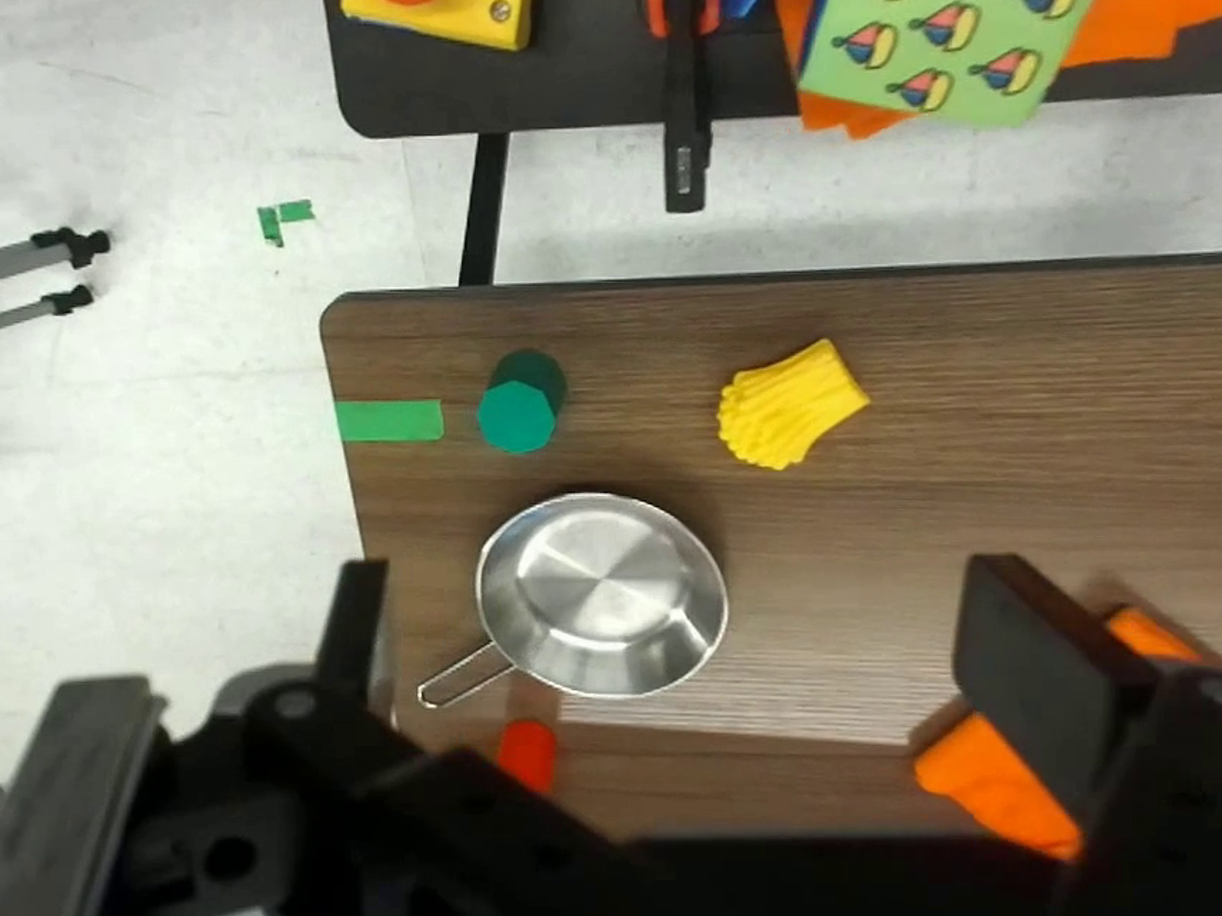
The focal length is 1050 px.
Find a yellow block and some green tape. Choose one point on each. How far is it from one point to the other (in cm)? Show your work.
Yellow block: at (465, 16), depth ≈ 39.9 cm
Green tape: at (375, 420), depth ≈ 57.8 cm
Gap in the image plane ≈ 15.3 cm
Depth gap = 57.8 − 39.9 = 17.9 cm
Distance = √(gap in the image plane² + depth gap²) = √(15.3² + 17.9²) = 23.5 cm
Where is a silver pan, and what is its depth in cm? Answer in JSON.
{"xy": [598, 578], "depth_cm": 58.7}
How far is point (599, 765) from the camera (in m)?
0.665
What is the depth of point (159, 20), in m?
1.188
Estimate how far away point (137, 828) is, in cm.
10.1
